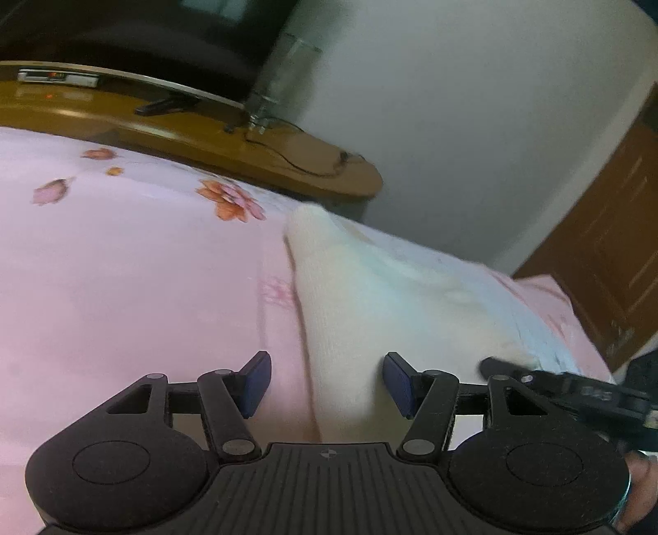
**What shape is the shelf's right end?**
Rounded

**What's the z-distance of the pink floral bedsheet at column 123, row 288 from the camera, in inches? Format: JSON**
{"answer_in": 5.6}

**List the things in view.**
Floral bedsheet, white cloth, black gripper, screen, wooden shelf, cables, door, part of a hand

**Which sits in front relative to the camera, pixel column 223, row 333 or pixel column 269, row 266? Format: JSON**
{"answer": "pixel column 223, row 333"}

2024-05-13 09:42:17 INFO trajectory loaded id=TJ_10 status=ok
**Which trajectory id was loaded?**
TJ_10

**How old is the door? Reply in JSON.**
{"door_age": null, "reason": "can't tell from the photo"}

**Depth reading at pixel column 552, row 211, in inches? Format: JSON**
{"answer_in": 53.8}

